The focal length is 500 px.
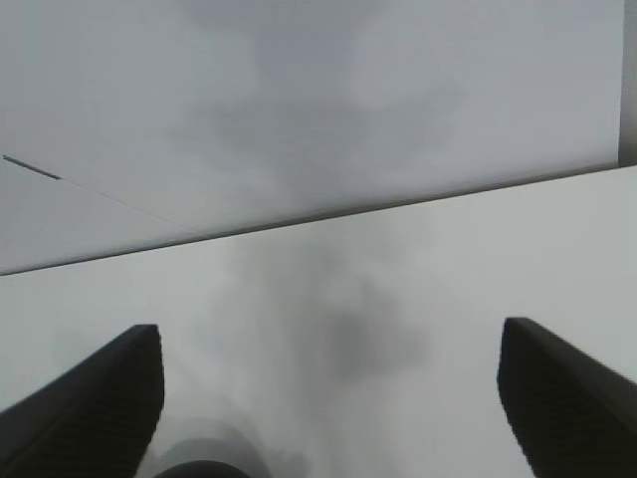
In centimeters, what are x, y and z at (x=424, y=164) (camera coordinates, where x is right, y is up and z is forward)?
(8.9, 4.8, 41.9)

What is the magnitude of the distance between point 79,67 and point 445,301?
301 mm

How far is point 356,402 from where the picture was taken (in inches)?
14.52

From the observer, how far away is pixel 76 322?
0.469 metres

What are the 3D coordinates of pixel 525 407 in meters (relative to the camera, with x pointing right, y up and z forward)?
(0.033, -0.029, 0.079)

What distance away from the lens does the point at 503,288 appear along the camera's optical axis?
0.378 meters

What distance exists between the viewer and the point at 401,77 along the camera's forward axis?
1.087ft

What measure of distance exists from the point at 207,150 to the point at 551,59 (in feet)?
0.821

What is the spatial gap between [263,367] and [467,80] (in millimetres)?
264

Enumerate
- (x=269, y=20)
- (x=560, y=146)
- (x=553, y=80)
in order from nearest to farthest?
(x=269, y=20) → (x=553, y=80) → (x=560, y=146)

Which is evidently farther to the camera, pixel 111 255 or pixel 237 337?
pixel 111 255

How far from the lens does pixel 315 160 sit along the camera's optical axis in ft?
1.328

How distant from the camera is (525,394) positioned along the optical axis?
8.3cm

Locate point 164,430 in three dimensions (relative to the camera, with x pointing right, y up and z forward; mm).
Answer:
(-27, -36, 88)

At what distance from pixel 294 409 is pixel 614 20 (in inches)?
13.30

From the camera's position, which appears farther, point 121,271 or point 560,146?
point 121,271

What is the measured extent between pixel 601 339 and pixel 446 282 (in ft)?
0.360

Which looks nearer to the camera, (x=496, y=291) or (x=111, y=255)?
(x=496, y=291)

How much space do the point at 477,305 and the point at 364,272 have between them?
0.092m

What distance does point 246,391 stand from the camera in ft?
1.293

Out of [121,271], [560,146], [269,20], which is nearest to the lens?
[269,20]

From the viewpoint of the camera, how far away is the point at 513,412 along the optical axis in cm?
8.4

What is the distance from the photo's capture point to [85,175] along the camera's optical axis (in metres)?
0.405
